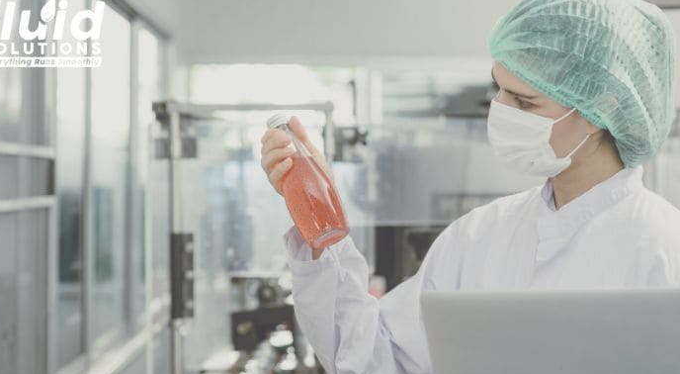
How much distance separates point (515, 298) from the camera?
64cm

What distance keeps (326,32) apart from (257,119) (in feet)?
5.23

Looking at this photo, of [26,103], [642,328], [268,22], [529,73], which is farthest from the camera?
[268,22]

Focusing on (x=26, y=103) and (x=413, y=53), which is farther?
(x=413, y=53)

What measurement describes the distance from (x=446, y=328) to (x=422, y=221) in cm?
238

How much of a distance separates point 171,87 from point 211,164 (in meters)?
1.63

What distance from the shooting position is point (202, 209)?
8.08 feet

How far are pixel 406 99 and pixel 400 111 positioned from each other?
75 millimetres

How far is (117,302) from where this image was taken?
3242mm

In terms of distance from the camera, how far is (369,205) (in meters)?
2.85

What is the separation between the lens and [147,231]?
2.42 m

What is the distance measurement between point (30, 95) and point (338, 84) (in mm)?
2052

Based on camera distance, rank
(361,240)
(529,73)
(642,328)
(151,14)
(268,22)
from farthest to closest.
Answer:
(268,22) → (151,14) → (361,240) → (529,73) → (642,328)

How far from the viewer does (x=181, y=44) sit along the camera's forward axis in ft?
13.2

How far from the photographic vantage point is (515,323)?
639 millimetres

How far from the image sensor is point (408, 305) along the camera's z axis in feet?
3.68

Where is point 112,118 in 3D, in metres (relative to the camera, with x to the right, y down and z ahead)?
(-0.94, -0.28, 3.08)

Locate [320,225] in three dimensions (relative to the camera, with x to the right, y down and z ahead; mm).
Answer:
(-26, 52, 1012)

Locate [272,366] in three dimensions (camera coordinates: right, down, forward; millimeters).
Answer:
(-203, 538, 2223)

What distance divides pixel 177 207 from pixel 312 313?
51.1 inches

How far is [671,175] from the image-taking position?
355 centimetres

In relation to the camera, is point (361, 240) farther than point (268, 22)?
No

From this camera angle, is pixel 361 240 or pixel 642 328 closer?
pixel 642 328
